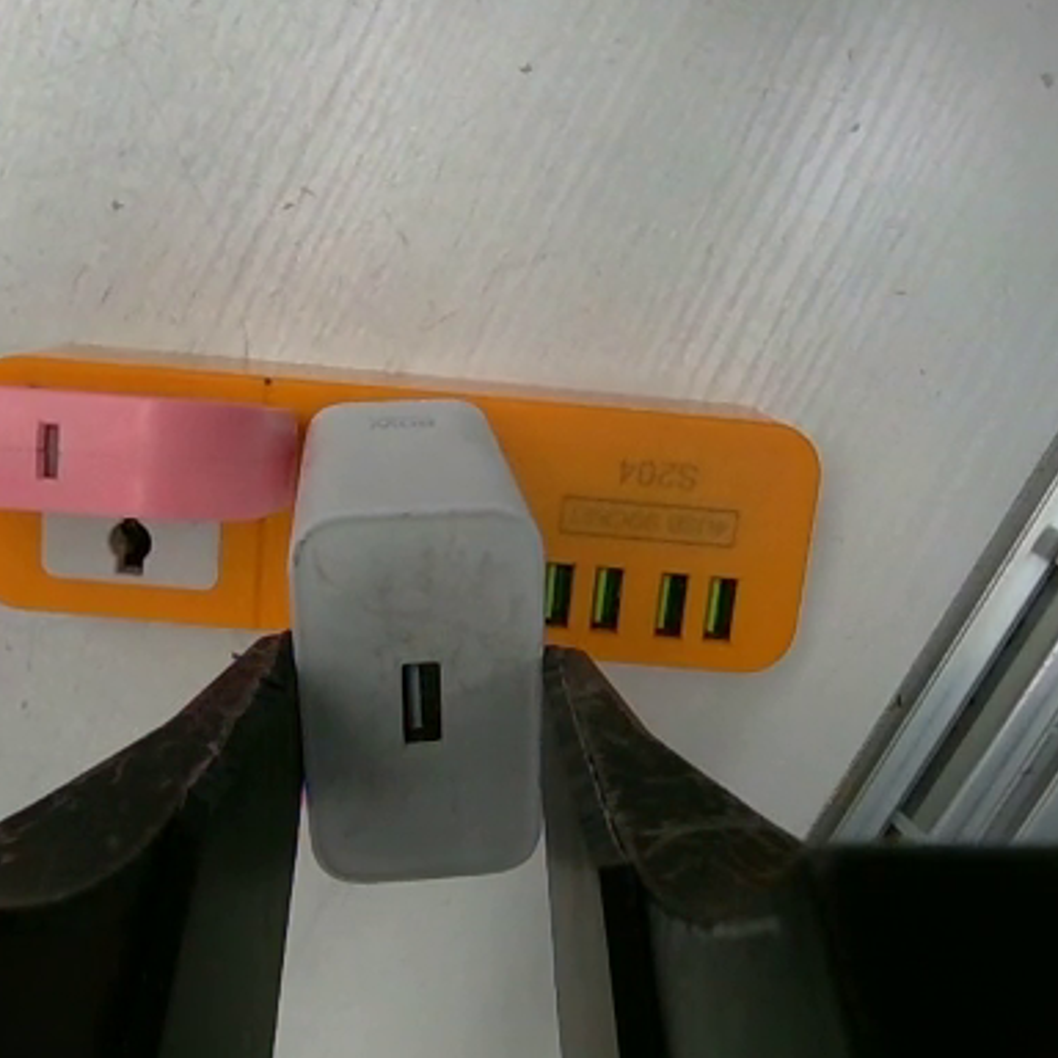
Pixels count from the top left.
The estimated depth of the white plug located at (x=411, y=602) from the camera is 13.5 centimetres.
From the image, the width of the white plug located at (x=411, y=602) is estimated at 3.1 centimetres.
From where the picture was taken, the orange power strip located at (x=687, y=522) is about 20.4 centimetres away.
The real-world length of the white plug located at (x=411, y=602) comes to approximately 7.2 centimetres.
